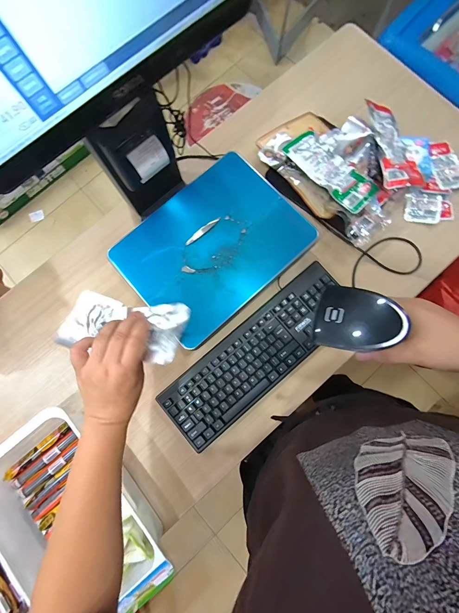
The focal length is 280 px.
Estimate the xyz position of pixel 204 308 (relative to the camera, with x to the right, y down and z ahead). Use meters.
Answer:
(-0.047, 0.004, 0.534)

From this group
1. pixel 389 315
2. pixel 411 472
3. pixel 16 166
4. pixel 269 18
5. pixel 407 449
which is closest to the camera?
pixel 411 472

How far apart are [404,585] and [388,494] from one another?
53 mm

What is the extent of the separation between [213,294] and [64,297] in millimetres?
359

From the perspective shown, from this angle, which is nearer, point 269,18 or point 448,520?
point 448,520

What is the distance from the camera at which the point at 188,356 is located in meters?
0.59

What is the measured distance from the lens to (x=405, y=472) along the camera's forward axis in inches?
8.76

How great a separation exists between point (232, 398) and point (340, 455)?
31.4 cm

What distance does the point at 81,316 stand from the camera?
41.1 cm

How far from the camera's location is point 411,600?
6.36 inches

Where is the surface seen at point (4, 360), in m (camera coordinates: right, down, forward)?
(-0.479, 0.114, 0.604)

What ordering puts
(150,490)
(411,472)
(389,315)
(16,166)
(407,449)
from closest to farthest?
(411,472) → (407,449) → (389,315) → (16,166) → (150,490)

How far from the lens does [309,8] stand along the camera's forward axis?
1.75 meters

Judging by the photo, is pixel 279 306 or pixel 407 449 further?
pixel 279 306

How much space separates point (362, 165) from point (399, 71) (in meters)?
0.39

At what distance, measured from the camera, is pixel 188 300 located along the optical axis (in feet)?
1.74

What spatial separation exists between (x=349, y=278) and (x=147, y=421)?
525mm

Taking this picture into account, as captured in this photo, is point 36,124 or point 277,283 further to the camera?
point 277,283

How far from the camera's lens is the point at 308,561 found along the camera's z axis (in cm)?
19.4

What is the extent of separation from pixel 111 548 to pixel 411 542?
0.29m

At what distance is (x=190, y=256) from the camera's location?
54.4 centimetres

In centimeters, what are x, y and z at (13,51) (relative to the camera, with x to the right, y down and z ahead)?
(-19.1, -22.5, 25.1)

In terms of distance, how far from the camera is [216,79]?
72.13 inches
